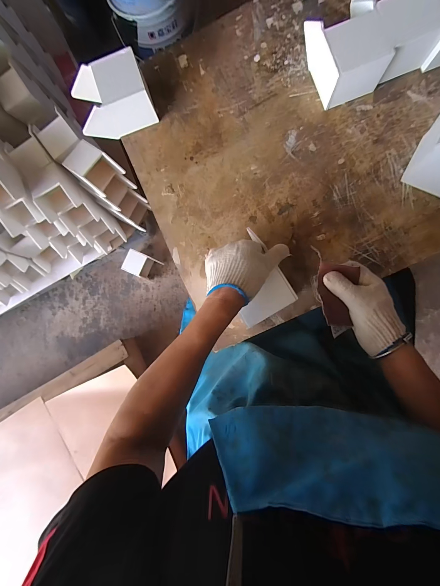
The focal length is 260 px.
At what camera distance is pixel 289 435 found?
231 millimetres

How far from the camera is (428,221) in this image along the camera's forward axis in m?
0.463

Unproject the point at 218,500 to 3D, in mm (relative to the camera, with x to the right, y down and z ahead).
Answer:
(-1, 151, 185)

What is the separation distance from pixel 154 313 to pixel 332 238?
2.845 ft

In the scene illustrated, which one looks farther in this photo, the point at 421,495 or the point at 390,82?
the point at 390,82

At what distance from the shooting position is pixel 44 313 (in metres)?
1.247

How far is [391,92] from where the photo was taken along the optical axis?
1.609ft

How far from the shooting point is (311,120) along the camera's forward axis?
1.641 ft

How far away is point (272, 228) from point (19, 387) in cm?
141.8

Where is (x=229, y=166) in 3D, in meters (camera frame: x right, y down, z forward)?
(0.020, -0.254, 0.513)

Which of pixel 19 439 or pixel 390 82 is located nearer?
pixel 390 82

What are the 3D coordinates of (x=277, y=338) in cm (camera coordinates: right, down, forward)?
(11.4, 8.9, 50.0)

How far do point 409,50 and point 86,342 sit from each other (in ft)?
4.652

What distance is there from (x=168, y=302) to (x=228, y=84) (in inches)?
32.41

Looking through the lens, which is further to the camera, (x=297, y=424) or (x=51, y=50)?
(x=51, y=50)

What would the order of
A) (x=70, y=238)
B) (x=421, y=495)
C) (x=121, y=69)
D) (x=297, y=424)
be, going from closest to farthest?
(x=421, y=495) < (x=297, y=424) < (x=121, y=69) < (x=70, y=238)

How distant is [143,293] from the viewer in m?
1.171

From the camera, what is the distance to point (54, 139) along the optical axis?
72.3cm

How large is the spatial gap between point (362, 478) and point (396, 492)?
2.1 cm

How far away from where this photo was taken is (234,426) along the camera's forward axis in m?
0.254

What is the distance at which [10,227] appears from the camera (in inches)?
29.55

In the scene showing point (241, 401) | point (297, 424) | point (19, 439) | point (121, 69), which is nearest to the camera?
point (297, 424)

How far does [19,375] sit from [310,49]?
164.2 centimetres
